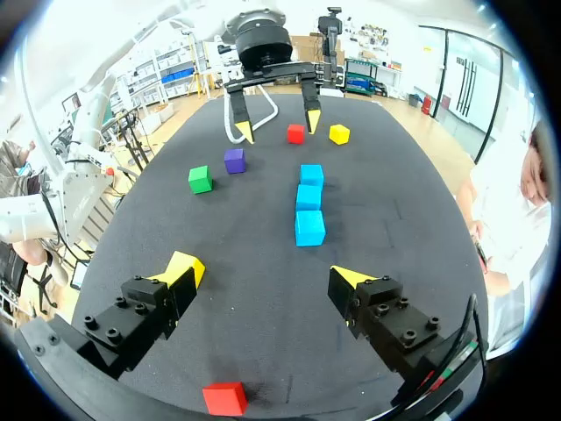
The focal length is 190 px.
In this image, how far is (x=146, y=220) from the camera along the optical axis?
0.252m

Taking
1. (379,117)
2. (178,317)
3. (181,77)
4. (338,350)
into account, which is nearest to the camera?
(178,317)

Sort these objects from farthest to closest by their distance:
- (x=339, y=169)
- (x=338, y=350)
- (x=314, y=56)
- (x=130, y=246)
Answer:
(x=314, y=56) → (x=339, y=169) → (x=130, y=246) → (x=338, y=350)

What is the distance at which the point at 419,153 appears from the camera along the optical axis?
0.331 meters

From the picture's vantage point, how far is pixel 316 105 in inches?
9.22

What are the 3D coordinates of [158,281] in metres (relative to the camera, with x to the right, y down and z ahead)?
(-0.050, 0.035, 0.067)

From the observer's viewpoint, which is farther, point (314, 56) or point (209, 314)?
point (314, 56)

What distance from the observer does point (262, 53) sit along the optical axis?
16.7cm

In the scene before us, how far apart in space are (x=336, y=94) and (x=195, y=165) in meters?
2.410

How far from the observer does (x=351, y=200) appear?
25.3cm

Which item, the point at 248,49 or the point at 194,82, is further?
the point at 194,82

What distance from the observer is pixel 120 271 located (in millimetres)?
192

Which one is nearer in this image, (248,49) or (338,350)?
(338,350)

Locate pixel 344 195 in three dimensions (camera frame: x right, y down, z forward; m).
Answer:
(0.113, -0.013, 0.261)

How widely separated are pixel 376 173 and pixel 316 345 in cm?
28.6

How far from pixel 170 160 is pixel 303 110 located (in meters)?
0.376

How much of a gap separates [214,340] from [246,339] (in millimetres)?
34

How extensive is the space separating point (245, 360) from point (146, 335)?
0.451 feet

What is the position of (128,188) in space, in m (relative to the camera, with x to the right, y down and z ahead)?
(-1.453, -0.162, 1.524)

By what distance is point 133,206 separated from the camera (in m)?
0.275

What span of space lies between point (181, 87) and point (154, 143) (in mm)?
2351

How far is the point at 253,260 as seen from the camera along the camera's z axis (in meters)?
0.205

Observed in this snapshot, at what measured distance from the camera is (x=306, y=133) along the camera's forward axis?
1.262ft
